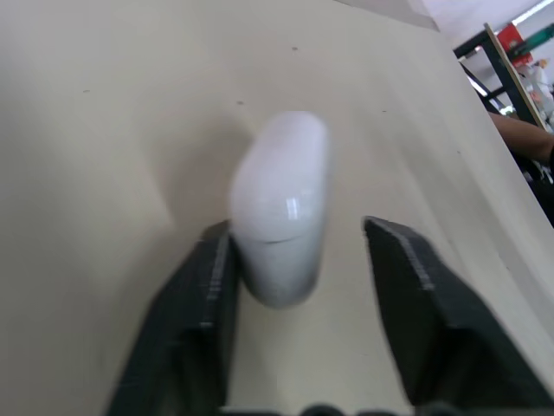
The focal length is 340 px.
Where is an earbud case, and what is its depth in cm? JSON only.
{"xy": [279, 209], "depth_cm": 7.7}
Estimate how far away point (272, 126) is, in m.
0.10
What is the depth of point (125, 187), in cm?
9.2
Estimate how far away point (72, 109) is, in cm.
9.2
